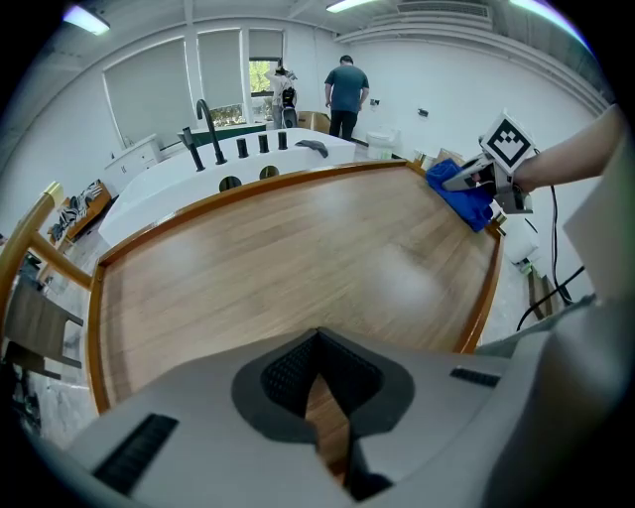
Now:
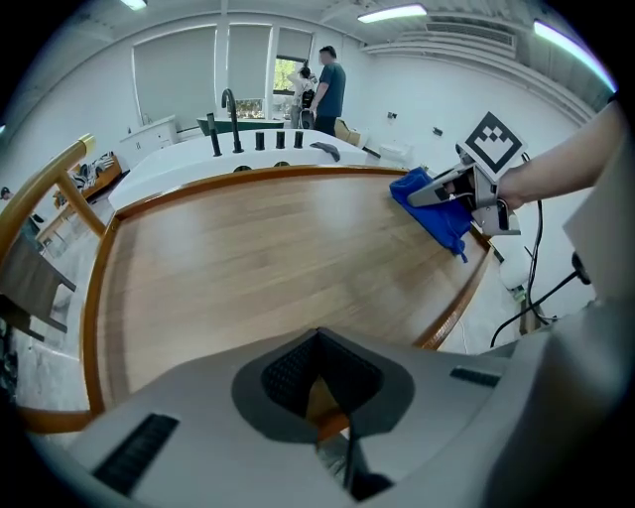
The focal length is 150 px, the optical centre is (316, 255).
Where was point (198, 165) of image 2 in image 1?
[185, 182]
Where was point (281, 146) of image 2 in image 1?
[265, 150]
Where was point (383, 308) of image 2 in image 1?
[405, 337]
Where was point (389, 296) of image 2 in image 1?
[410, 321]
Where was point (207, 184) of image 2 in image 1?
[186, 213]
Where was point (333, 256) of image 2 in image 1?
[342, 285]
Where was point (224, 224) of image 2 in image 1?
[210, 262]
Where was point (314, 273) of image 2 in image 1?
[322, 311]
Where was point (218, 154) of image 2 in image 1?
[201, 168]
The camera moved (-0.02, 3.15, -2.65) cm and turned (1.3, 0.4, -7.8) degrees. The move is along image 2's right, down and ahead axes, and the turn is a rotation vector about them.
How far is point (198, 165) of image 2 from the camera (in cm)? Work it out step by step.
Match in image 1: (185, 182)
Lens distortion: too large to triangulate
Depth ≈ 50.7 cm
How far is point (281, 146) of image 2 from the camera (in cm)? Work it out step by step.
Match in image 1: (265, 150)
Lens distortion: too large to triangulate
Depth ≈ 65.5 cm
